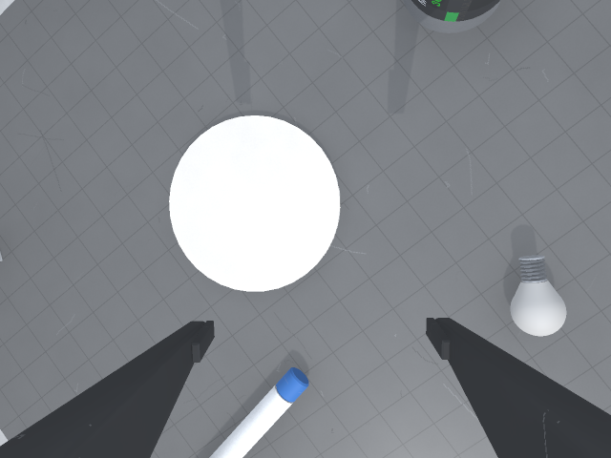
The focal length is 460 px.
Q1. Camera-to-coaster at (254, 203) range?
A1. 10.1 inches

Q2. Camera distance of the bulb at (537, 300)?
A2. 8.6 inches

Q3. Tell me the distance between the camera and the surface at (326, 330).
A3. 10.1 inches

